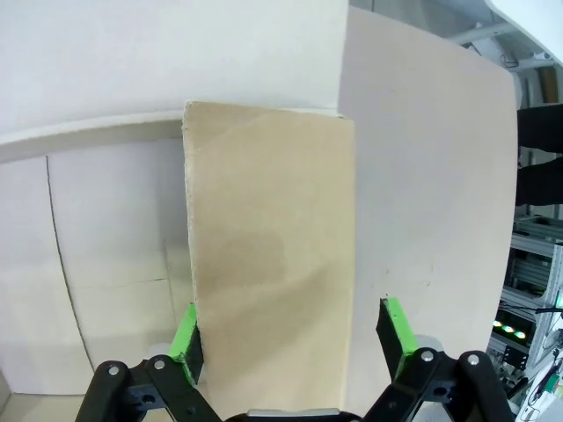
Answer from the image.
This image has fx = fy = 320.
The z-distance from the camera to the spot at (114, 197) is 9.7in.
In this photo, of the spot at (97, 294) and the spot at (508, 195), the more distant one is the spot at (508, 195).
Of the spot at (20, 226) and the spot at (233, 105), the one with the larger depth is the spot at (20, 226).
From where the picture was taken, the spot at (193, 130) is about 5.3in away.
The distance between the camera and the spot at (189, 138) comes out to 5.3in.
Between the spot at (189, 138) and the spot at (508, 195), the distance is 20.3in.
